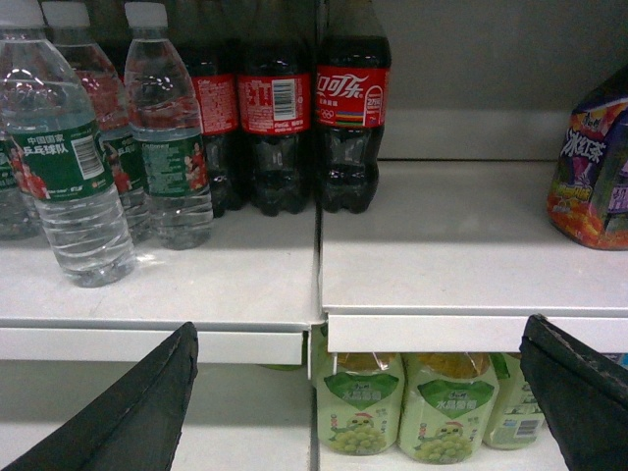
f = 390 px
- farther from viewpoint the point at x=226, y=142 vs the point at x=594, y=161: The point at x=226, y=142.
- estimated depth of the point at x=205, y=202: 40.4 centimeters.
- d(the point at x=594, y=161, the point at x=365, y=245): 23.2 centimeters.
